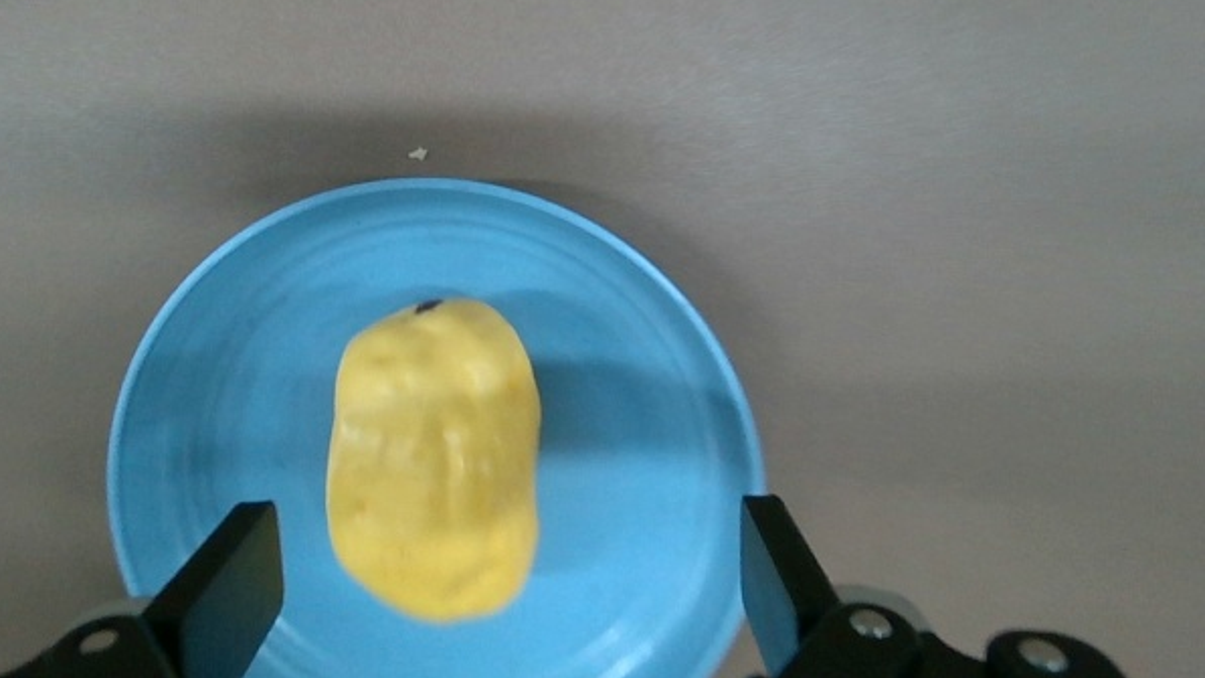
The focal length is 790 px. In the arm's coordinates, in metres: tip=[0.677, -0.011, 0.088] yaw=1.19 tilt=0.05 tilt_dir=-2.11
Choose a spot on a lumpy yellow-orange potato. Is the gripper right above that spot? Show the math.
Lumpy yellow-orange potato: at (429, 488)
Spot straight below the gripper: (531, 428)
Gap right in the picture ≈ -0.025 m
Gap up in the picture ≈ -0.010 m
Picture right, in the arm's axes = (cos(yaw), sin(yaw)) = (cos(1.19), sin(1.19)) = (0.372, 0.928)
Picture up, in the arm's axes = (-sin(yaw), cos(yaw)) = (-0.928, 0.372)
Move = gap right × picture right + gap up × picture up = -0.025 × (0.372, 0.928) + (-0.010) × (-0.928, 0.372) = (0.000, -0.027) m
Target = tip + move = (0.677, -0.011) + (0.000, -0.027) = (0.677, -0.038) m
Length of the move = √(0.000² + (-0.027)²) = 0.027 m
Lined up (within 0.02 m)? 0.027 ≥ 0.02, so no
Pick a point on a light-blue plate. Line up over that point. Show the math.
Light-blue plate: at (623, 620)
Spot straight below the gripper: (531, 428)
Gap right in the picture ≈ 0.026 m
Gap up in the picture ≈ -0.076 m
Picture right, in the arm's axes = (cos(yaw), sin(yaw)) = (cos(1.19), sin(1.19)) = (0.372, 0.928)
Picture up, in the arm's axes = (-sin(yaw), cos(yaw)) = (-0.928, 0.372)
Move = gap right × picture right + gap up × picture up = 0.026 × (0.372, 0.928) + (-0.076) × (-0.928, 0.372) = (0.080, -0.004) m
Target = tip + move = (0.677, -0.011) + (0.080, -0.004) = (0.757, -0.015) m
Length of the move = √(0.080² + (-0.004)²) = 0.080 m
Lined up before moving (within 0.02 m)? 0.080 ≥ 0.02, so no
